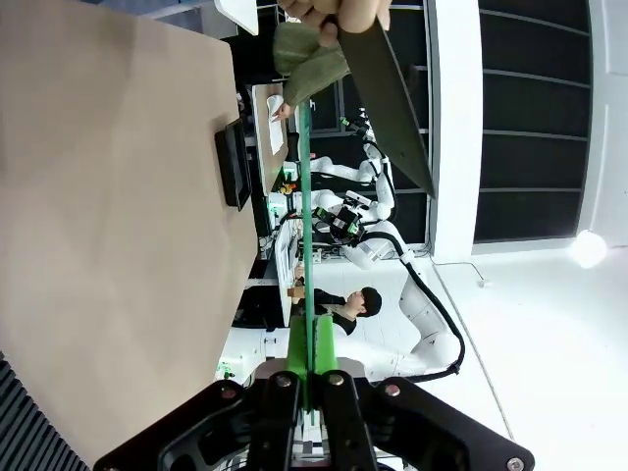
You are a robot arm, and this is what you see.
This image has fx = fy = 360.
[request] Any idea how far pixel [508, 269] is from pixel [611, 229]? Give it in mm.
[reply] around 1817 mm
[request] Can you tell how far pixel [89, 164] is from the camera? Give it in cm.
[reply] around 29.3 cm
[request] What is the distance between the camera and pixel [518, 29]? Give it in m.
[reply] around 3.570 m
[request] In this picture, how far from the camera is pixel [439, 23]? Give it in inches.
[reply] around 139.8 in
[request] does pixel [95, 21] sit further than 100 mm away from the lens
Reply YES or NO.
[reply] YES
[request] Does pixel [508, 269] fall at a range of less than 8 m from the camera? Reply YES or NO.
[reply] YES
